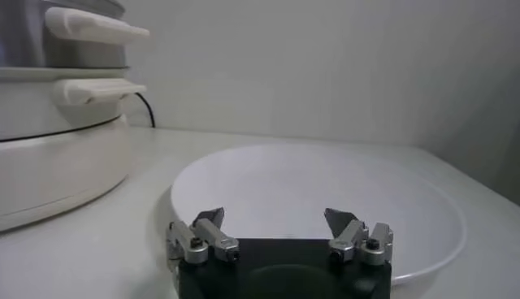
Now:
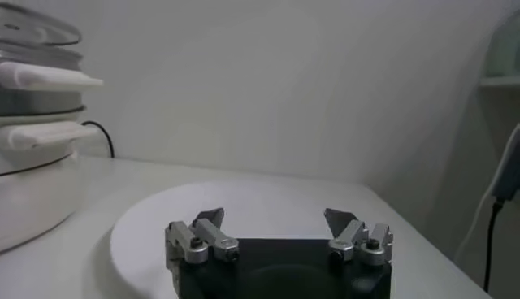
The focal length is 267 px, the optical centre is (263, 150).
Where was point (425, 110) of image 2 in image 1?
[497, 59]
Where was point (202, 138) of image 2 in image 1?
[243, 103]
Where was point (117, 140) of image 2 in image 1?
[157, 110]
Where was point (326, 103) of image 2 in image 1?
[377, 58]
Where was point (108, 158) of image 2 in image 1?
[149, 128]
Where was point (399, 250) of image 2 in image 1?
[479, 212]
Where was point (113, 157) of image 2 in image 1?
[154, 126]
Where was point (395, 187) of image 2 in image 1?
[454, 149]
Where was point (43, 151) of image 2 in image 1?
[95, 110]
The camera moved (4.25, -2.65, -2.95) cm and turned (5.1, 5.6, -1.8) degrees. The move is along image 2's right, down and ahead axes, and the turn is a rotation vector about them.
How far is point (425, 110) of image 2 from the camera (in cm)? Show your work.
In image 1: (497, 59)
Lens distortion: small
Corrected for the turn = (497, 59) rotated by (-5.1, -5.6, 1.8) degrees = (452, 97)
Parallax in x = 452 − 425 = 27 px
Pixels from centre = 452 − 263 = 189 px
Depth = (focal length × move right − pixels from centre × move ahead) / parallax = (267 × 4.25 − 189 × (-2.95)) / 27 = (1134.75 − (-557.55)) / 27 = 1692.3 / 27 = 62.7 cm
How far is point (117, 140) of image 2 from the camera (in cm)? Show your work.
In image 1: (157, 110)
Lens distortion: small
Corrected for the turn = (157, 110) rotated by (-5.1, -5.6, 1.8) degrees = (128, 129)
Parallax in x = 128 − 117 = 11 px
Pixels from centre = 128 − 263 = -135 px
Depth = (focal length × move right − pixels from centre × move ahead) / parallax = (267 × 4.25 − (-135) × (-2.95)) / 11 = (1134.75 − 398.25) / 11 = 736.5 / 11 = 67.0 cm
